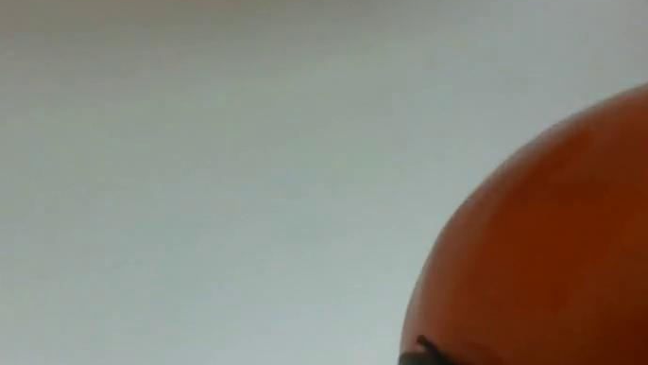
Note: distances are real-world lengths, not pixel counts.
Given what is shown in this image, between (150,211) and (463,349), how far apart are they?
0.14 meters

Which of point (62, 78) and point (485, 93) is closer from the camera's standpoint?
point (62, 78)

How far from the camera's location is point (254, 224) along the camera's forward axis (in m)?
0.25

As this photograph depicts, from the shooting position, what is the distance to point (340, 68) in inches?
9.91

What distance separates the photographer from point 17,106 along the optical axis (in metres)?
0.21

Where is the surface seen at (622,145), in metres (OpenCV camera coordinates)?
(0.038, -0.005, 0.110)

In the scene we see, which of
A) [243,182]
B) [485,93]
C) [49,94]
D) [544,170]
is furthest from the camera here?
[485,93]

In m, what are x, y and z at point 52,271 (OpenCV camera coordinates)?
(-0.070, 0.023, 0.218)

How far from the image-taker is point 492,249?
11.1 centimetres

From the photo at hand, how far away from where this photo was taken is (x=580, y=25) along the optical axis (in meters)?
0.30

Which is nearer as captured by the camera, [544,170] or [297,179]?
[544,170]

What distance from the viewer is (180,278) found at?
23.7 cm

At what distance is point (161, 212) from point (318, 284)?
5.8cm

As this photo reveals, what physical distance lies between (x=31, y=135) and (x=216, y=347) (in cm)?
8.2

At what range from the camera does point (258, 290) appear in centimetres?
25.1

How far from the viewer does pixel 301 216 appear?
25.4 centimetres

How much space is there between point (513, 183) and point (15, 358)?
15.3cm

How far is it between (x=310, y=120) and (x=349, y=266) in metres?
0.05

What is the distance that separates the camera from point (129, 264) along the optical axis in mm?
229

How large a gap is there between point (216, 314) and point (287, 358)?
3.0 cm

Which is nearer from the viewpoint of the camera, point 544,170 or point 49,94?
point 544,170

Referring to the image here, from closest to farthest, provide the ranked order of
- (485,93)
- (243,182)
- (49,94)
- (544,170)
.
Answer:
(544,170) → (49,94) → (243,182) → (485,93)

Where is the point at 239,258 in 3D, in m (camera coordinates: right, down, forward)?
(-0.025, 0.022, 0.246)
